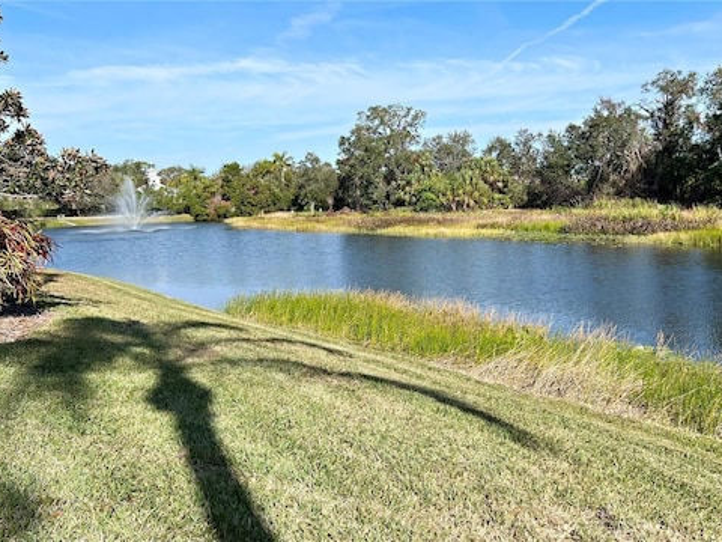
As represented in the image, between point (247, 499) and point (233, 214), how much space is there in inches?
2984

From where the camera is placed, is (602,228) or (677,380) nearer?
(677,380)

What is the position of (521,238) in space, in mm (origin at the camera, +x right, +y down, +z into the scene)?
(9312, -1878, 36525)

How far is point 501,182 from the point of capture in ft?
206

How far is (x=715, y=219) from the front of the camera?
3335 cm

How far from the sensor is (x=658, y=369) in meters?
8.03

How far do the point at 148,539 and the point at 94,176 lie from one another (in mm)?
6152

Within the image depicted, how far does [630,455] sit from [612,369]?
3.80 meters

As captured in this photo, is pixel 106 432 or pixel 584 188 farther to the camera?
pixel 584 188

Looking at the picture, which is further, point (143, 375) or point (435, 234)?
point (435, 234)

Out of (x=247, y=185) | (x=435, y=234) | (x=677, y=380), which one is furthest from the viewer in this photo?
(x=247, y=185)

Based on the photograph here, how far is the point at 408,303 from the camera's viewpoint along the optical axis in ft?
40.6

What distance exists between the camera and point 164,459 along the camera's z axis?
3.80m

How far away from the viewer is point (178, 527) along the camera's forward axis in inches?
124

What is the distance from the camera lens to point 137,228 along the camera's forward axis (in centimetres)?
6180

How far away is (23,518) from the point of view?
3.11 meters

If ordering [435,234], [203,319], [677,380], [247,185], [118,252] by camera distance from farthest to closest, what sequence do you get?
[247,185], [435,234], [118,252], [203,319], [677,380]

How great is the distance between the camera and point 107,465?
3.68 meters

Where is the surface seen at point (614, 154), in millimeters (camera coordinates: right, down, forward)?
(22346, -10279, 54941)

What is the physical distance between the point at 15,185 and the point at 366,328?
571 cm

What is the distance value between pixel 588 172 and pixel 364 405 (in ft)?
186

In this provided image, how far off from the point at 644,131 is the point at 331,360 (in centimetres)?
5554

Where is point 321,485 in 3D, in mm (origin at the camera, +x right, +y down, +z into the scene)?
(-225, 1224, 3662)
